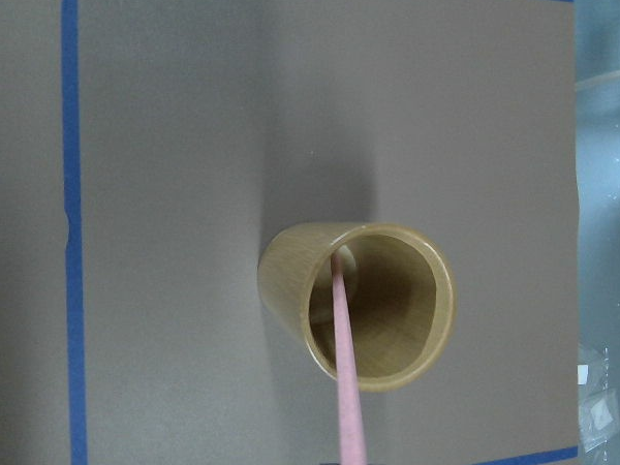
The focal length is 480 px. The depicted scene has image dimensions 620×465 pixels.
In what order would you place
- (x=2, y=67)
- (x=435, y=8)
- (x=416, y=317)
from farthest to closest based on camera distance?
(x=435, y=8)
(x=2, y=67)
(x=416, y=317)

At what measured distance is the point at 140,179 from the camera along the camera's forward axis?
321 mm

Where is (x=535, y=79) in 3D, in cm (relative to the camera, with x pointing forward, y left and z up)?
(39.9, -18.9, 12.9)

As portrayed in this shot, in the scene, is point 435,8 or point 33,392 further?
point 435,8

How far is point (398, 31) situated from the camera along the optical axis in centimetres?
36.7

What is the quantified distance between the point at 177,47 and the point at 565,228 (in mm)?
344

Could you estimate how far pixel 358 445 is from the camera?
13.9 centimetres

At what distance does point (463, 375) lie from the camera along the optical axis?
0.385 meters

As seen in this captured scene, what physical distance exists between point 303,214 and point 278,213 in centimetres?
1.8

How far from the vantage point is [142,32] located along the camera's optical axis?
32.1 centimetres

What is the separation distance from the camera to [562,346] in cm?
40.9

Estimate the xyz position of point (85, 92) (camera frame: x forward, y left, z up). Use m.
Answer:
(0.312, 0.146, 0.091)

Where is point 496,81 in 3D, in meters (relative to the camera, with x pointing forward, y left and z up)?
(0.390, -0.153, 0.124)

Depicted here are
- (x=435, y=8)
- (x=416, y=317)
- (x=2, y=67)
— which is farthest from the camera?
(x=435, y=8)

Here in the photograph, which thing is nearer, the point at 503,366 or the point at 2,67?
the point at 2,67

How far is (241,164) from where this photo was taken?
33.8cm

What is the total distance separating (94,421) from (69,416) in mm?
16

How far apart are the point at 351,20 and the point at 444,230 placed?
0.579 feet

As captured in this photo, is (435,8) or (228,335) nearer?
(228,335)

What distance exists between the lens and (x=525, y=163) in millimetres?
397

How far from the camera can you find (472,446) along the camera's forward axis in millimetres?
387

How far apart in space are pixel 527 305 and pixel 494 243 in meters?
0.061

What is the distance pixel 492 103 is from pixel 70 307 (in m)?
0.349
